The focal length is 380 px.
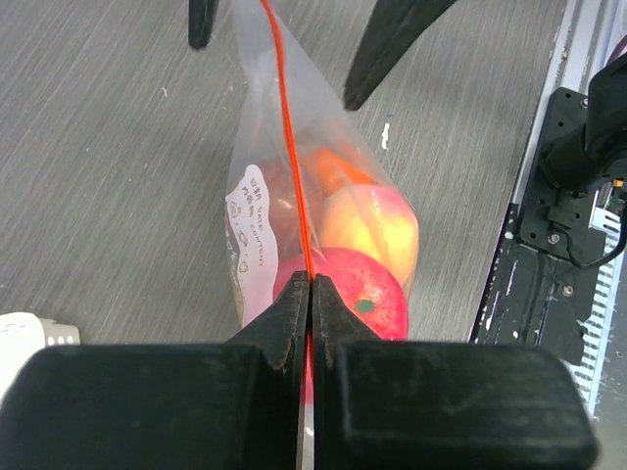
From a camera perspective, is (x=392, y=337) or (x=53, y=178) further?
(x=53, y=178)

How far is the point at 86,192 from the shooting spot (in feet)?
1.273

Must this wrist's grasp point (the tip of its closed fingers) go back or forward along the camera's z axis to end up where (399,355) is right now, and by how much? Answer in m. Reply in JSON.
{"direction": "back", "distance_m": 0.116}

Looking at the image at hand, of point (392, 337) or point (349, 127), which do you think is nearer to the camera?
point (392, 337)

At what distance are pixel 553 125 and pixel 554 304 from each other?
20.1cm

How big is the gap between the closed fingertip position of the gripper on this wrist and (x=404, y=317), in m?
0.059

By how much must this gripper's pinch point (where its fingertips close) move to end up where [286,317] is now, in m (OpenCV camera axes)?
(-0.005, 0.003, -0.053)

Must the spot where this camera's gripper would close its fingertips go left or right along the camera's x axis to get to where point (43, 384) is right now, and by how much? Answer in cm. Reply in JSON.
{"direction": "left", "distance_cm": 2.1}

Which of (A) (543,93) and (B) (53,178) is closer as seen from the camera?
(B) (53,178)

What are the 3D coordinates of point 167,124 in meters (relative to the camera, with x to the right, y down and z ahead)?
(-0.158, -0.120, 0.411)

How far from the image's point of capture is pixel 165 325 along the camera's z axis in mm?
363

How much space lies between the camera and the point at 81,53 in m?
0.425

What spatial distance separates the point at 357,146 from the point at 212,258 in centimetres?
19.3

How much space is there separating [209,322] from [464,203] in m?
0.291

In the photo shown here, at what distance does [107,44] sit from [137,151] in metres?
0.139

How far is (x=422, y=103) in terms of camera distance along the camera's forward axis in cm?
43.7

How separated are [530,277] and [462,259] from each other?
0.073m

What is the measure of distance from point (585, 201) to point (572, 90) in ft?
0.450

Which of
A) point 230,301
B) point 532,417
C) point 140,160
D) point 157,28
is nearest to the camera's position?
point 532,417

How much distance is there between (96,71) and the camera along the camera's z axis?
0.420m

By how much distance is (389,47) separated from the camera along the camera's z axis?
5.11 inches

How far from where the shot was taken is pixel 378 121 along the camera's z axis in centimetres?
42.8

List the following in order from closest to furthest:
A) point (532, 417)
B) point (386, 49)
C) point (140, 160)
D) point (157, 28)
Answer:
point (532, 417) → point (386, 49) → point (140, 160) → point (157, 28)

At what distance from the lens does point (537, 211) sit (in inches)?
15.97

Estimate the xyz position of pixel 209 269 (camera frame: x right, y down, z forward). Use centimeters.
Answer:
(-10.3, 3.3, 37.7)

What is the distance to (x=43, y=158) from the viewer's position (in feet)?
1.291

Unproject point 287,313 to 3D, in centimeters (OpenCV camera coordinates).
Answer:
(-0.7, 2.0, 10.0)
